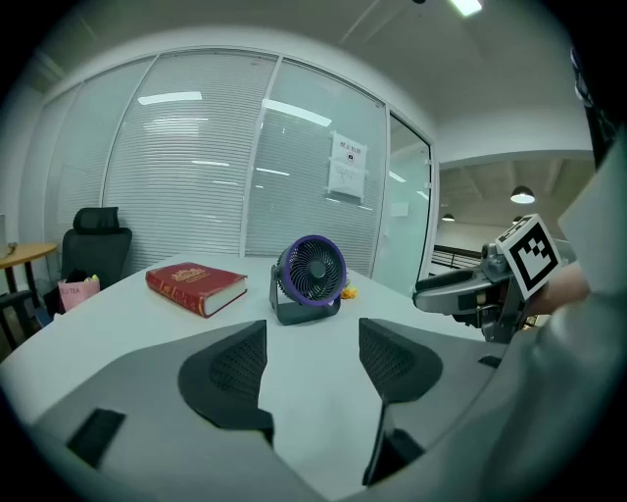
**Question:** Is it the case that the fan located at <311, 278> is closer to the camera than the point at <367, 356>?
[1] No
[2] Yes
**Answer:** [1] No

